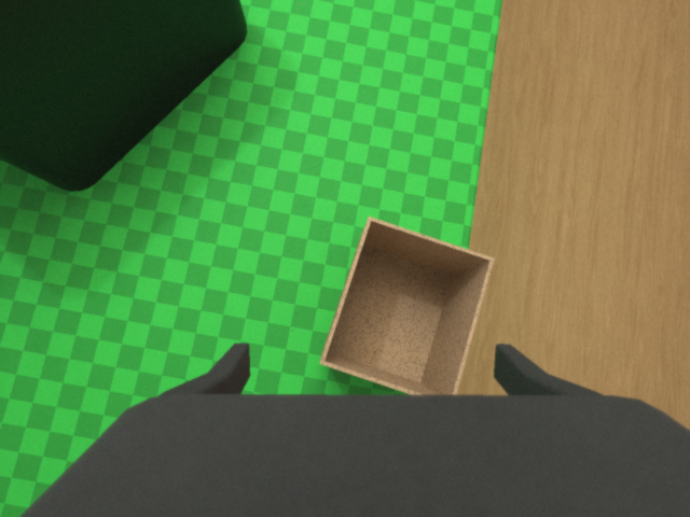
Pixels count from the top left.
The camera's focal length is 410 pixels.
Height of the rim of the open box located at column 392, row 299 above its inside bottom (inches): 2.5
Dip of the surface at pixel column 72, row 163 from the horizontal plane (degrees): 90
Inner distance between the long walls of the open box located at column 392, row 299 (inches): 2.5
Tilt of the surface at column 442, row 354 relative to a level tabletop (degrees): 90
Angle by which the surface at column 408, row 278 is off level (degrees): 0
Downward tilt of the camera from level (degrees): 81
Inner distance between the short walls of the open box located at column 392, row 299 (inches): 2.9
